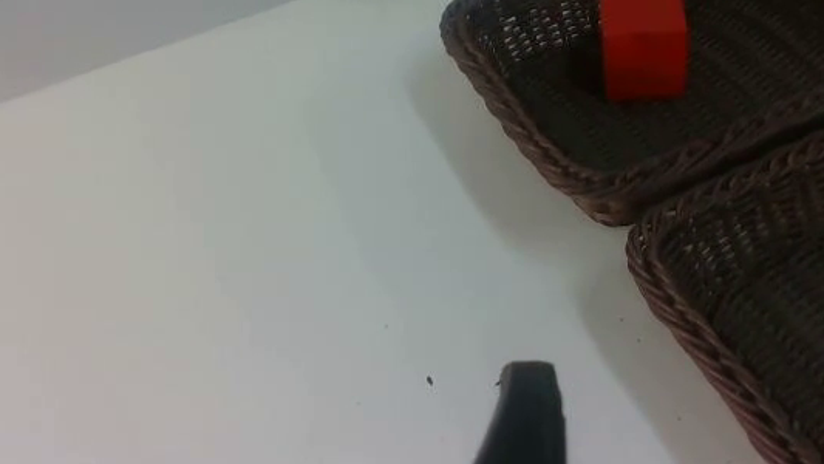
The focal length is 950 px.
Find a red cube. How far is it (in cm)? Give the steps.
Pixel: (642, 20)
Opposite edges: (601, 46), (686, 39)
Size in pixels = √((686 − 601)² + (46 − 39)²) = 85 px
Real size ≈ 4.9 cm
Distance from the camera = focal length × real size / size in pixels = 950 × 4.9 / 85 = 54.8 cm
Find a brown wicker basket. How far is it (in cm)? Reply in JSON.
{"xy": [818, 8], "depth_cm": 63.4}
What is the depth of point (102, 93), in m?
0.67
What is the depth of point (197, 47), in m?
0.70
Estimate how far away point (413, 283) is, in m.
0.54
